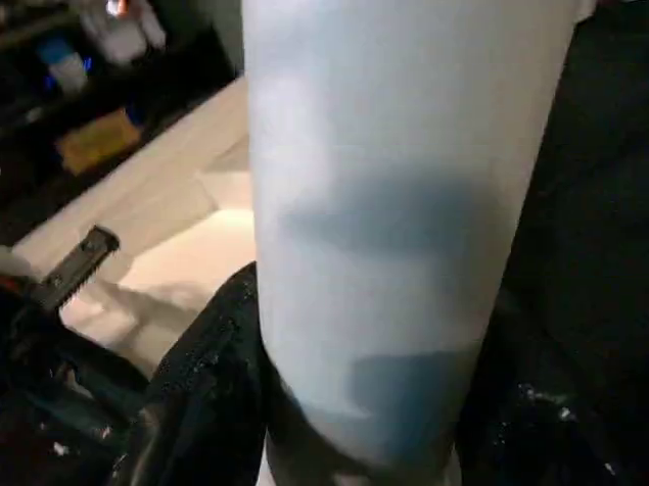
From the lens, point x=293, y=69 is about 46 mm away.
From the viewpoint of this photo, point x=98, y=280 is 324 mm away.
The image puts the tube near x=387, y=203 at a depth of 48 mm.
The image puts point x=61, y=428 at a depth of 181 mm.
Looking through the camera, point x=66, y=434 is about 181 mm away.
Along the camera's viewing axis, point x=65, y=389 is 191 mm out.
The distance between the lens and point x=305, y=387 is 66 mm.
